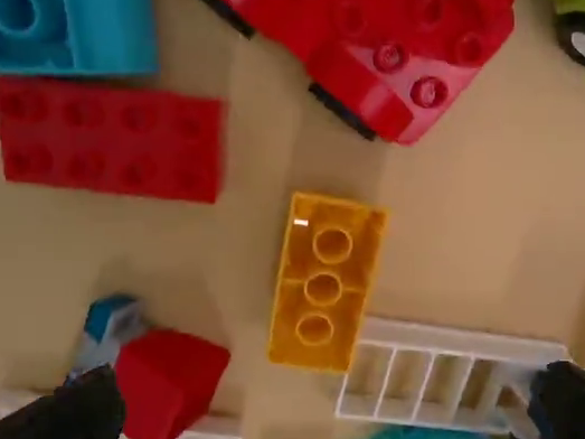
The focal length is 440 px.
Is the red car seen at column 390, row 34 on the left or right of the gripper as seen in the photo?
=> right
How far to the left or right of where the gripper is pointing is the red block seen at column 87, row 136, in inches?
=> 3.0 in left
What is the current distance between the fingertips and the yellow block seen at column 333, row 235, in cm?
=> 6.4 cm
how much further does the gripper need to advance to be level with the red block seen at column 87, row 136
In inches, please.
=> 2.5 in
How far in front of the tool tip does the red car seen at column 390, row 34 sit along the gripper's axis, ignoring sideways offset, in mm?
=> 66 mm
